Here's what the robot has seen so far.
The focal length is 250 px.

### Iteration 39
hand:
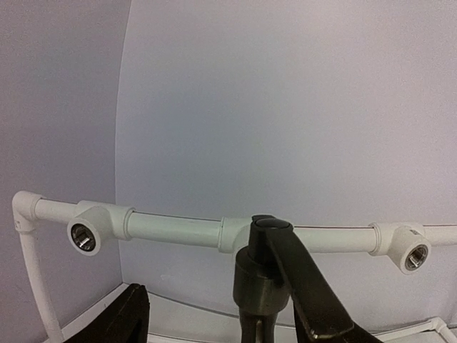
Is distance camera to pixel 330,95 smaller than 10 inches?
no
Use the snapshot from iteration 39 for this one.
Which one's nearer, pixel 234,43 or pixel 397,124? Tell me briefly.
Looks like pixel 397,124.
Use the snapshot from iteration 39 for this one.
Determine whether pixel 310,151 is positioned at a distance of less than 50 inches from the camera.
yes

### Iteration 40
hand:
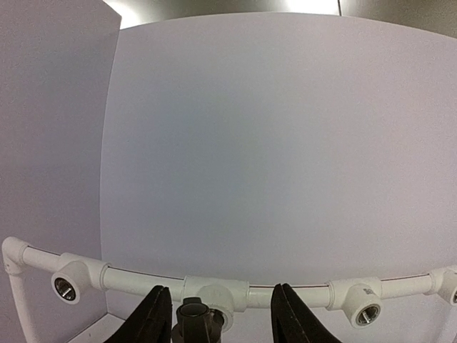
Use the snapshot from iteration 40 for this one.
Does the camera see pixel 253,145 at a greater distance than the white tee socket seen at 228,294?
yes
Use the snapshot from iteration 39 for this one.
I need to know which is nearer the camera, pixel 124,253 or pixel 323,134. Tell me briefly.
Pixel 323,134, by the look of it.

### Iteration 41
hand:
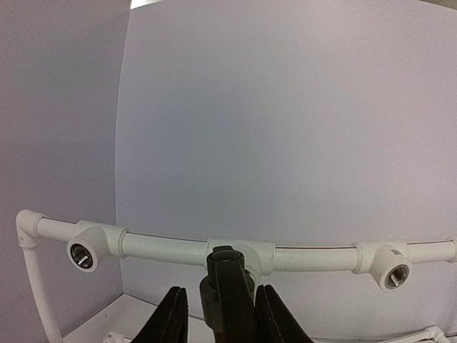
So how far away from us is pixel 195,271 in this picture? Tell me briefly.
Depth: 24.7 inches.
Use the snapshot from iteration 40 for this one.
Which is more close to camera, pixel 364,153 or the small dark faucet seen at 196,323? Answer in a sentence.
It looks like the small dark faucet seen at 196,323 is nearer.

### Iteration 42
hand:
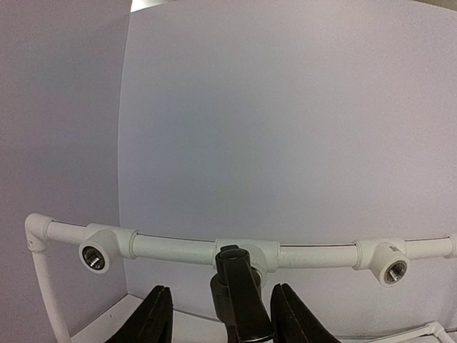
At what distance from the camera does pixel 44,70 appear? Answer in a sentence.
The depth is 15.8 inches.
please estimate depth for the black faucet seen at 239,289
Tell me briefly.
3.8 inches.
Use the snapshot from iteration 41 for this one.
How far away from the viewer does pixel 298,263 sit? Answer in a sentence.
It's 8.3 inches away.
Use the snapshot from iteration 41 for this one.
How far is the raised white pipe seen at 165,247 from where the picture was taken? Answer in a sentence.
The depth is 8.8 inches.
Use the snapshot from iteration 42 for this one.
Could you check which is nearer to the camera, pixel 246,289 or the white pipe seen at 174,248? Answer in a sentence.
That's pixel 246,289.
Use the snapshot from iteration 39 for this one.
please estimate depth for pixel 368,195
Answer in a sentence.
That's 19.0 inches.
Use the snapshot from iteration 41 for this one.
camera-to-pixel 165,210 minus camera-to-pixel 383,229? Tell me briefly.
Around 6.2 inches, I think.
